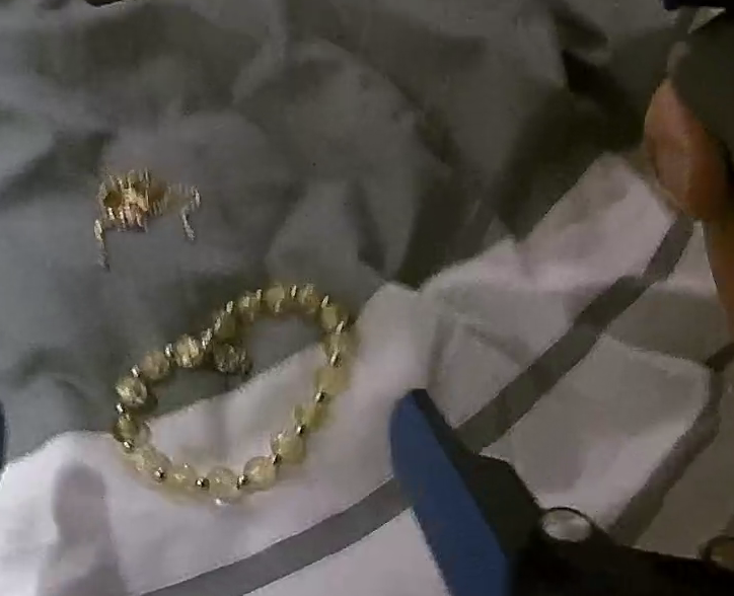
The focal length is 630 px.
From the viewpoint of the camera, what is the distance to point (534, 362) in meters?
0.18

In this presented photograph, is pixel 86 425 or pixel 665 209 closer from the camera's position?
pixel 86 425

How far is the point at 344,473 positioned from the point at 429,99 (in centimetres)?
14.5

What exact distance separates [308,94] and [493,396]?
0.13 m

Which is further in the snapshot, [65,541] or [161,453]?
[161,453]

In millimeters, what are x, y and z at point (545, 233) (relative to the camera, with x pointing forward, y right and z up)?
(226, 67, 22)

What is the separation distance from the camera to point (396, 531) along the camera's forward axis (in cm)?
15.2

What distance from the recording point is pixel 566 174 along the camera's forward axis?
0.24m

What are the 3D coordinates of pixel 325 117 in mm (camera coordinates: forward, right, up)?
(219, -13, 65)

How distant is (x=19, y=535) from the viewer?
0.391 ft

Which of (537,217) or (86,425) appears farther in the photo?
(537,217)

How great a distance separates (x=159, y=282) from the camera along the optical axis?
6.65 inches

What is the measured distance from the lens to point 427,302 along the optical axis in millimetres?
179

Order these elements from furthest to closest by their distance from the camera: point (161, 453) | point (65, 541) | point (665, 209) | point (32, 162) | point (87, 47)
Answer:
point (665, 209)
point (87, 47)
point (32, 162)
point (161, 453)
point (65, 541)

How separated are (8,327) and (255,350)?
6.8cm

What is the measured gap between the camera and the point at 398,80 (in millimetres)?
234

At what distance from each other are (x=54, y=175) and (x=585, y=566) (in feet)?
0.56

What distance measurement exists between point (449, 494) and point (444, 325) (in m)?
0.08

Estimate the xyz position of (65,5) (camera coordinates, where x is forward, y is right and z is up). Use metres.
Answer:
(0.238, -0.131, 0.134)

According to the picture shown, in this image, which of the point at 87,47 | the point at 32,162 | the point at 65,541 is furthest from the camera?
the point at 87,47

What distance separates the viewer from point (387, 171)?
20.9 cm

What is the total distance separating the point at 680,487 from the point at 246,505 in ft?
0.44

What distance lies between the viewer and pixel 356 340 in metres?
0.18
